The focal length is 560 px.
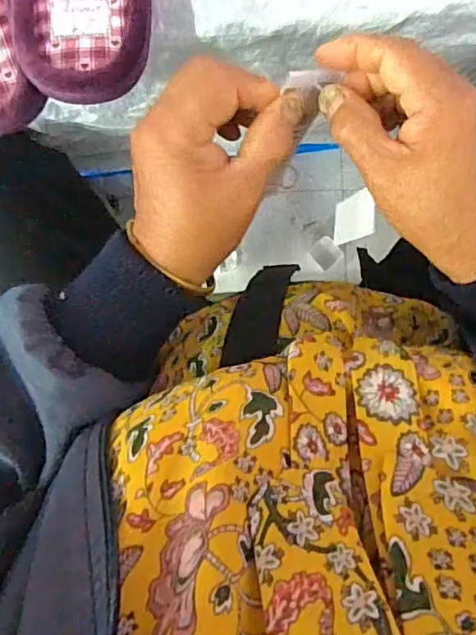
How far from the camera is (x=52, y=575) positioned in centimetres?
19.6

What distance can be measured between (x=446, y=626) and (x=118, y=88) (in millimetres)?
282

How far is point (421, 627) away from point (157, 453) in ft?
0.369

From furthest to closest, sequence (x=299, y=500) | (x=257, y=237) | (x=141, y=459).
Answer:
(x=257, y=237), (x=141, y=459), (x=299, y=500)

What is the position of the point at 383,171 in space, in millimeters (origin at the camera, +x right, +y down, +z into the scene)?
(73, -73, 269)

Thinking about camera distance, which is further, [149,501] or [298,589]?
[149,501]

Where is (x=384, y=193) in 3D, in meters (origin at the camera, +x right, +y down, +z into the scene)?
(0.074, -0.063, 0.272)

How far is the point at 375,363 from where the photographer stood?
26.6cm

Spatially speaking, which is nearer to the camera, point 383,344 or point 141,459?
point 141,459

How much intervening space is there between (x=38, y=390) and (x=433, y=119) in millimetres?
231

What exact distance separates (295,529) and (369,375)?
0.088 meters

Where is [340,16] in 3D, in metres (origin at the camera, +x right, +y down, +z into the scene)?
(0.065, -0.190, 0.326)

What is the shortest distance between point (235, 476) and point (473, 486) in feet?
0.282

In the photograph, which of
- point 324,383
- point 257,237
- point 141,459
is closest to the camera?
point 141,459

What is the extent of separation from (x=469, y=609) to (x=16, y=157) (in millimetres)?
504

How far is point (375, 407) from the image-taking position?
0.248 metres

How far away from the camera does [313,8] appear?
0.324 metres

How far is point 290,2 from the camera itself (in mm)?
322

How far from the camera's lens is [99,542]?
207mm

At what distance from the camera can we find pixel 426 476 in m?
0.215

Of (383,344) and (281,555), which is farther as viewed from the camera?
(383,344)

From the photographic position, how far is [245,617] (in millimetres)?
177

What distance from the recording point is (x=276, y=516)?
0.662 feet
